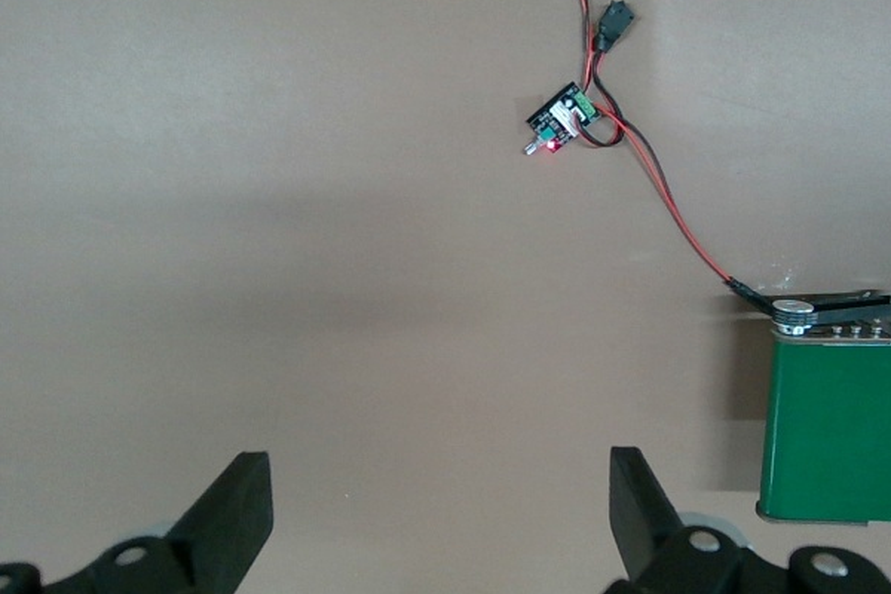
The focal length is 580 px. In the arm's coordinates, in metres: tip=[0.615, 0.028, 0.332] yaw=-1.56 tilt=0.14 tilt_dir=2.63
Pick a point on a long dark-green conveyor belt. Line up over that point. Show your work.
Long dark-green conveyor belt: pixel (862, 434)
Going straight down, the gripper lands at: (495, 235)
Offset right in the image ≈ 0.286 m
Offset up in the image ≈ -0.146 m
Image right, in the arm's axes = (cos(yaw), sin(yaw)) = (cos(-1.56), sin(-1.56)) = (0.011, -1.000)
Image up, in the arm's axes = (-sin(yaw), cos(yaw)) = (1.000, 0.011)
Move = offset right × image right + offset up × image up = 0.286 × (0.011, -1.000) + (-0.146) × (1.000, 0.011) = (-0.143, -0.288) m
New position = tip + move = (0.615, 0.028) + (-0.143, -0.288) = (0.472, -0.260) m
Length of the move = √((-0.143)² + (-0.288)²) = 0.322 m
Already lined up (within 0.02 m)? 0.322 ≥ 0.02, so no
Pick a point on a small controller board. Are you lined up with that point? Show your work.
Small controller board: pixel (565, 119)
Going straight down, the gripper lands at: (495, 235)
Offset right in the image ≈ 0.057 m
Offset up in the image ≈ 0.096 m
Image right, in the arm's axes = (cos(yaw), sin(yaw)) = (cos(-1.56), sin(-1.56)) = (0.011, -1.000)
Image up, in the arm's axes = (-sin(yaw), cos(yaw)) = (1.000, 0.011)
Move = offset right × image right + offset up × image up = 0.057 × (0.011, -1.000) + 0.096 × (1.000, 0.011) = (0.097, -0.056) m
New position = tip + move = (0.615, 0.028) + (0.097, -0.056) = (0.712, -0.028) m
Length of the move = √(0.097² + (-0.056)²) = 0.112 m
Lined up (within 0.02 m)? 0.112 ≥ 0.02, so no
